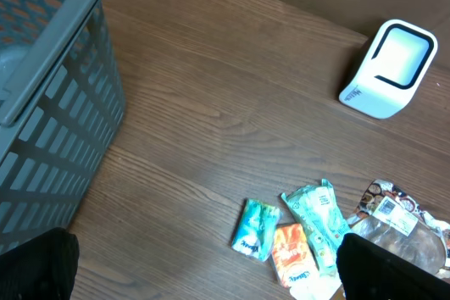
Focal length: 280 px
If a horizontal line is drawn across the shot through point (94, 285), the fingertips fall above it.
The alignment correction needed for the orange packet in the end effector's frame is 12.0cm to the right and 22.5cm down.
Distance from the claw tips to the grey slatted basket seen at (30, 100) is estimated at 13.8cm.
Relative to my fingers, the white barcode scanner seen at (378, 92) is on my right.
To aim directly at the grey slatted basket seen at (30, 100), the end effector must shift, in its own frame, up.
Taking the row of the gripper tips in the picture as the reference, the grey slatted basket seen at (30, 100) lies above it.
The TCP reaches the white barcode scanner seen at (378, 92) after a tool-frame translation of 26.0cm to the right, 3.3cm down and 33.6cm forward.
